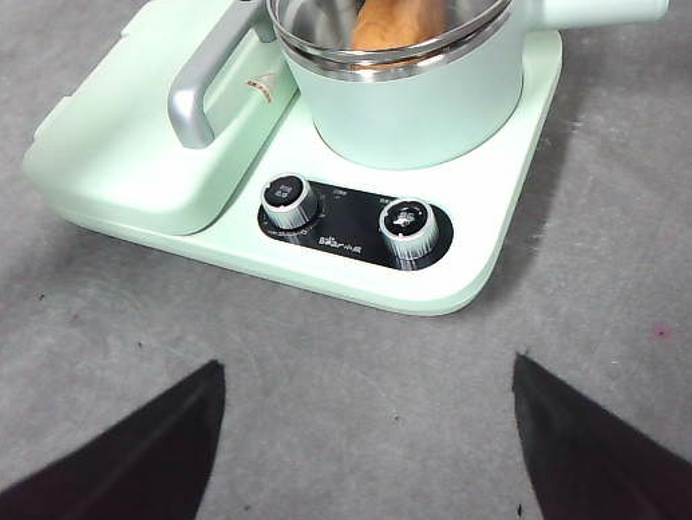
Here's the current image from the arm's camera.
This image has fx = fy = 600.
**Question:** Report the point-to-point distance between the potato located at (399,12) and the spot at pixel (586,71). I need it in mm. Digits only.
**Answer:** 202

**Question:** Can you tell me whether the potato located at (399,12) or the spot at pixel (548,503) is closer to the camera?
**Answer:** spot at pixel (548,503)

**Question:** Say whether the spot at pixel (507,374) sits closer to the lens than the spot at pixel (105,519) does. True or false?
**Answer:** False

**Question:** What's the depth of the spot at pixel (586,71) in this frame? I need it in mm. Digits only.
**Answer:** 476

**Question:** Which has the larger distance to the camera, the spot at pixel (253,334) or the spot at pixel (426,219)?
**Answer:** spot at pixel (253,334)

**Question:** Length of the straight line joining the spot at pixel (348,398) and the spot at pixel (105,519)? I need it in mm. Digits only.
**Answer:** 307

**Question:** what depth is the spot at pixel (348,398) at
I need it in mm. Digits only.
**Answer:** 381

